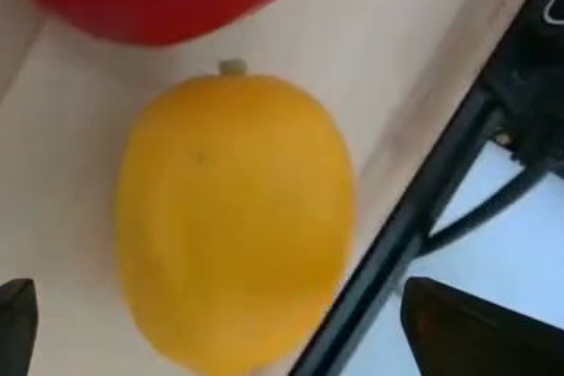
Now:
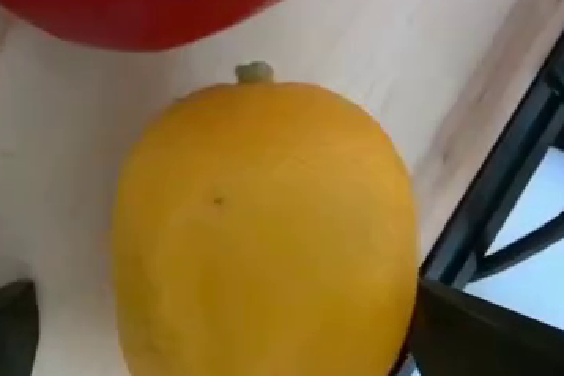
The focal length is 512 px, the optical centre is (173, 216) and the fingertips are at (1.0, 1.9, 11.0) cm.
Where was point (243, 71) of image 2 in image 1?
[224, 66]
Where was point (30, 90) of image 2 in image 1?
[55, 76]
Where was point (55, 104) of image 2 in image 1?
[74, 88]
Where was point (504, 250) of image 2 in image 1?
[446, 230]
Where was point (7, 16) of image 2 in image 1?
[40, 16]
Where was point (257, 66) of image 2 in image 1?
[236, 63]
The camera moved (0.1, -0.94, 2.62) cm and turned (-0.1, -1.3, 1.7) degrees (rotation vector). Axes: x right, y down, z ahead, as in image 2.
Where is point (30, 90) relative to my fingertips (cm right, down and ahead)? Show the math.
Match in image 1: (55, 76)
Lens distortion: small
With the camera's turn undone = (55, 76) rotated by (0.1, 1.3, -1.7) degrees = (63, 79)
Parallax in x = 63 - 30 = 33 px
Pixels from centre = 63 - 173 = -110 px
Depth = (focal length × move right - pixels from centre × move ahead) / parallax = (512 × 0.1 - (-110) × 2.62) / 33 = (51.2 - (-288.2)) / 33 = 339.4 / 33 = 10.3 cm
Right of the camera = (x - centre x) × depth / focal length = (30 - 173) × 10.3 / 512 = -2.9 cm
Down from the camera = (y - centre y) × depth / focal length = (90 - 216) × 10.3 / 512 = -2.5 cm
From the fingertips = (right, down, depth) - fingertips = (-2.9, -2.5, 10.3) - (1.0, 1.9, 11.0) = (-3.9, -4.4, -0.7) cm
If I closed now, would that point be between the fingertips? no
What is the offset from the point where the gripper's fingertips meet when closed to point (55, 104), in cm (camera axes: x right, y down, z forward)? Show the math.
Match in image 1: (74, 88)
Lens distortion: small
With the camera's turn undone = (74, 88) rotated by (0.1, 1.3, -1.7) degrees = (82, 90)
Parallax in x = 82 - 55 = 27 px
Pixels from centre = 82 - 173 = -91 px
Depth = (focal length × move right - pixels from centre × move ahead) / parallax = (512 × 0.1 - (-91) × 2.62) / 27 = (51.2 - (-238.42)) / 27 = 289.62 / 27 = 10.7 cm
Right of the camera = (x - centre x) × depth / focal length = (55 - 173) × 10.7 / 512 = -2.5 cm
Down from the camera = (y - centre y) × depth / focal length = (104 - 216) × 10.7 / 512 = -2.3 cm
From the fingertips = (right, down, depth) - fingertips = (-2.5, -2.3, 10.7) - (1.0, 1.9, 11.0) = (-3.5, -4.2, -0.3) cm
If I closed now, would that point be between the fingertips? no
